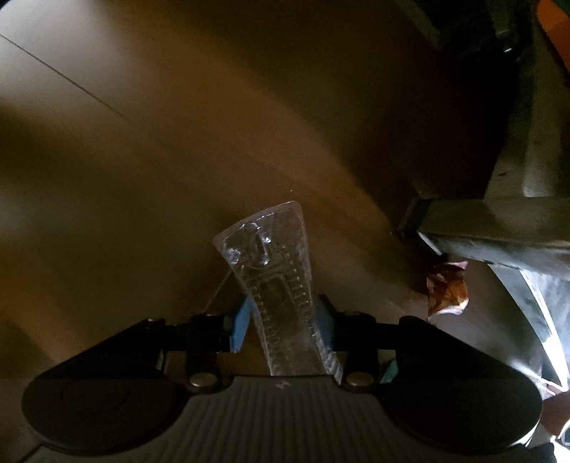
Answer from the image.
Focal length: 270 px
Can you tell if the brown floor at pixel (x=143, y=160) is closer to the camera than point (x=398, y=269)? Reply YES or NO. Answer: YES
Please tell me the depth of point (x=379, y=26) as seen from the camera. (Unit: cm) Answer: 19.4cm
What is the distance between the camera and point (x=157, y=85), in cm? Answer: 17.6cm
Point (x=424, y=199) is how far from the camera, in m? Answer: 0.197m
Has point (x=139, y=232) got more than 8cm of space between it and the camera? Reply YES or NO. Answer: YES
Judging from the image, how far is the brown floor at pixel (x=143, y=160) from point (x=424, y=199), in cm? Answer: 22.7cm
